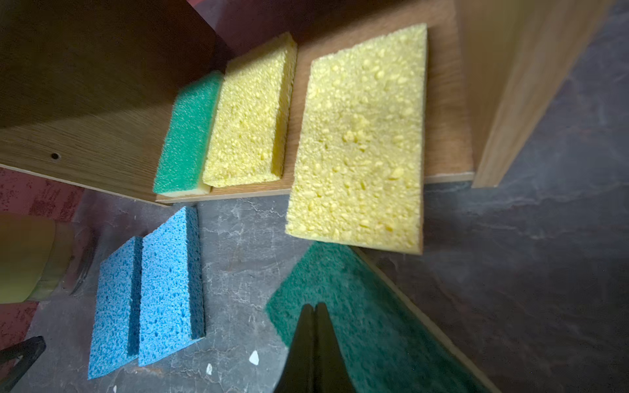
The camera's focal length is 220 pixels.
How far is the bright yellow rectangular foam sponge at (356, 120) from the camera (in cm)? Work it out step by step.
True size ≈ 12.0 cm
Edge pixels: (353, 245), (359, 44)
Size in pixels = √((359 - 353)² + (245 - 44)²) = 201 px
Depth = focal length · true size / size in pixels = 220 · 12.0 / 201 = 13.1 cm
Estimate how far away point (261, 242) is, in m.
0.19
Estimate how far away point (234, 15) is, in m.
0.33
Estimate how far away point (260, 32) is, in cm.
28.4
